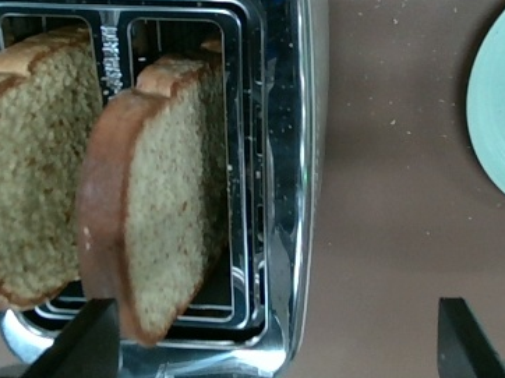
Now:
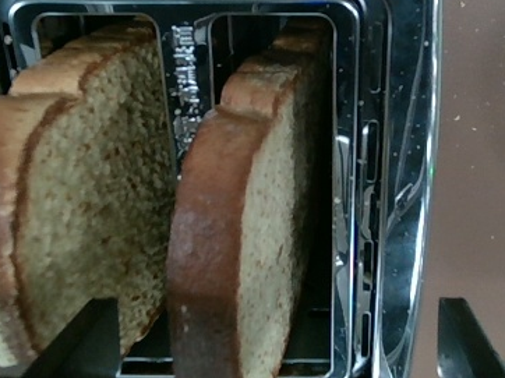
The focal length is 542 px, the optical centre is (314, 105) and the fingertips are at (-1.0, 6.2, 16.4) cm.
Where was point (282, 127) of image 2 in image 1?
[183, 106]
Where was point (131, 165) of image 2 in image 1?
[75, 135]
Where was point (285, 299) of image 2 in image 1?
[194, 250]
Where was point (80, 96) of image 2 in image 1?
[28, 76]
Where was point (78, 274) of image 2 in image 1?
[21, 212]
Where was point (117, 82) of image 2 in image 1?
[63, 69]
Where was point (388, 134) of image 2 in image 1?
[265, 115]
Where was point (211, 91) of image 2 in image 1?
[131, 77]
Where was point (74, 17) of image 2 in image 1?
[36, 18]
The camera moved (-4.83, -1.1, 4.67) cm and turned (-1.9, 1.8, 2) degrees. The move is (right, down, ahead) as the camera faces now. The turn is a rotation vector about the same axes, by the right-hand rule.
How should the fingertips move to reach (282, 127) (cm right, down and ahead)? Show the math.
Same point in image 1: (183, 106)
Lens distortion: small
Without the rotation = (183, 106) rotated by (1.9, -1.8, -2) degrees = (165, 93)
Disparity in x = 165 - 282 = -117 px
Pixels from centre = 165 - 314 = -149 px
Depth = (focal length * move right - pixels from centre * move ahead) / disparity = (542 * (-4.83) - (-149) * 4.67) / (-117) = (-2617.86 - (-695.83)) / (-117) = -1922.03 / (-117) = 16.4 cm
Right of the camera = (x - centre x) * depth / focal length = (282 - 314) * 16.4 / 542 = -1.0 cm
Down from the camera = (y - centre y) * depth / focal length = (127 - 105) * 16.4 / 542 = 0.7 cm
Offset = (right, down, depth) - fingertips = (-1.0, 0.7, 16.4) - (-1.0, 6.2, 16.4) = (0.0, -5.5, 0.0) cm
Would closing now pinch that exact spot? no
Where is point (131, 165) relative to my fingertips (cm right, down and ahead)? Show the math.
Same point in image 1: (75, 135)
Lens distortion: small
Without the rotation = (75, 135) rotated by (1.9, -1.8, -2) degrees = (56, 126)
Disparity in x = 56 - 131 = -75 px
Pixels from centre = 56 - 314 = -258 px
Depth = (focal length * move right - pixels from centre * move ahead) / disparity = (542 * (-4.83) - (-258) * 4.67) / (-75) = (-2617.86 - (-1204.86)) / (-75) = -1413 / (-75) = 18.8 cm
Right of the camera = (x - centre x) * depth / focal length = (131 - 314) * 18.8 / 542 = -6.3 cm
Down from the camera = (y - centre y) * depth / focal length = (165 - 105) * 18.8 / 542 = 2.1 cm
Offset = (right, down, depth) - fingertips = (-6.3, 2.1, 18.8) - (-1.0, 6.2, 16.4) = (-5.3, -4.1, 2.4) cm
Would closing now pinch that exact spot? no
